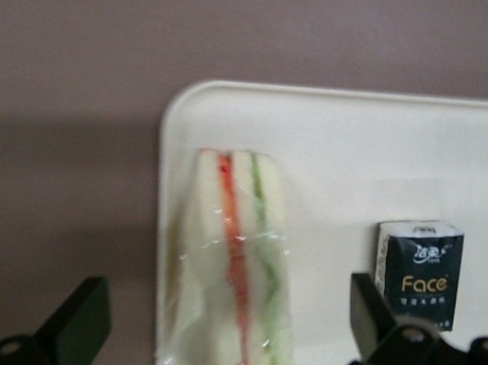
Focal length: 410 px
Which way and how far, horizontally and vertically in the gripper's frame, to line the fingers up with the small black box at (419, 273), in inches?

Move the gripper 4.0 in to the right and 1.9 in down.

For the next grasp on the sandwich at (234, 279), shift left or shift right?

The sandwich at (234, 279)? left.

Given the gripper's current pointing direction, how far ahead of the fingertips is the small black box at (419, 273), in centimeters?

Estimated 10.0 cm.

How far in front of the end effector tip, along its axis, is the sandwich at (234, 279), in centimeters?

About 5.5 cm along the axis.

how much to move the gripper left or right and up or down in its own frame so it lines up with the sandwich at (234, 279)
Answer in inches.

In the gripper frame, pointing the fingers straight at the sandwich at (234, 279) calls for a shift of 0.6 in to the left and 1.2 in down.

